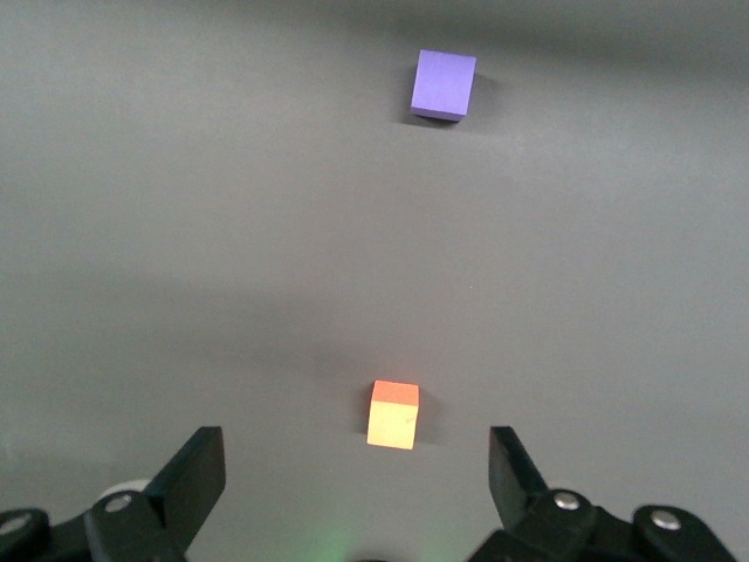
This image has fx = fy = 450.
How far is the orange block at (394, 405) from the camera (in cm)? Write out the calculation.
Physical size ≈ 8.2 cm
Edge pixels: (389, 446), (397, 383)
Size in the image = √((397 - 389)² + (446 - 383)²) = 64 px
Depth = focal length × physical size / size in the image = 450 × 8.2 / 64 = 57.7 cm
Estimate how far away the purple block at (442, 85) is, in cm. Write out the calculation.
Physical size ≈ 6.0 cm
Edge pixels: (416, 81), (470, 90)
Size in the image = √((470 - 416)² + (90 - 81)²) = 55 px
Depth = focal length × physical size / size in the image = 450 × 6.0 / 55 = 49.1 cm
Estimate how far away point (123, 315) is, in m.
0.642
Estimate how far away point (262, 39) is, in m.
0.551
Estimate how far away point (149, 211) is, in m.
0.607
